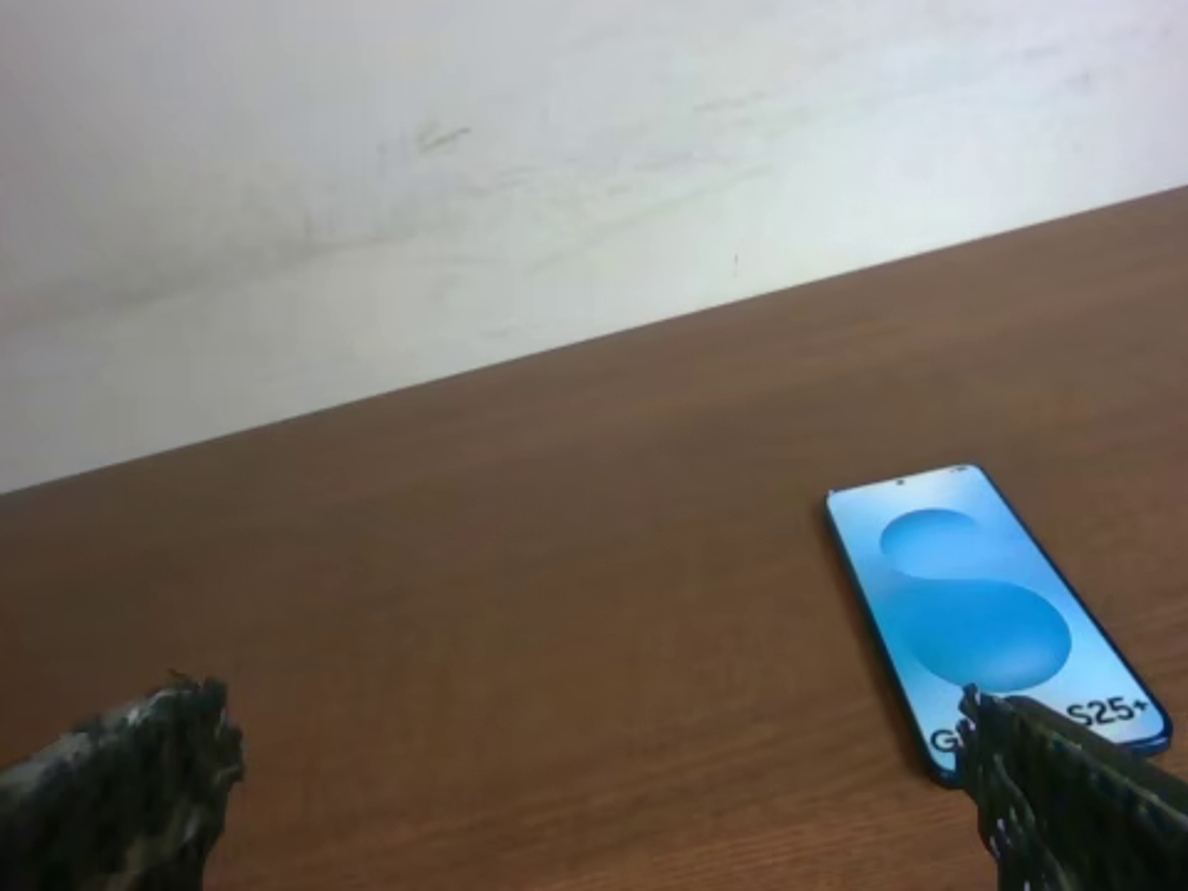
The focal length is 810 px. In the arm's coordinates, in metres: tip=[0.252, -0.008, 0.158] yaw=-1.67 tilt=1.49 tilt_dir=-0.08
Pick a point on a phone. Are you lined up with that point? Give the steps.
Phone: pixel (986, 622)
Where the gripper would land if it went straight down: below the image
Offset right in the image ≈ 0.103 m
Offset up in the image ≈ 0.162 m
Image right, in the arm's axes = (cos(yaw), sin(yaw)) = (cos(-1.67), sin(-1.67)) = (-0.099, -0.995)
Image up, in the arm's axes = (-sin(yaw), cos(yaw)) = (0.995, -0.099)
Move = offset right · image right + offset up · image up = 0.103 · (-0.099, -0.995) + 0.162 · (0.995, -0.099) = (0.151, -0.119) m
Target = tip + move = (0.252, -0.008) + (0.151, -0.119) = (0.403, -0.127) m
Distance to move = √(0.151² + (-0.119)²) = 0.192 m
Lined up (within 0.02 m)? 0.192 ≥ 0.02, so no
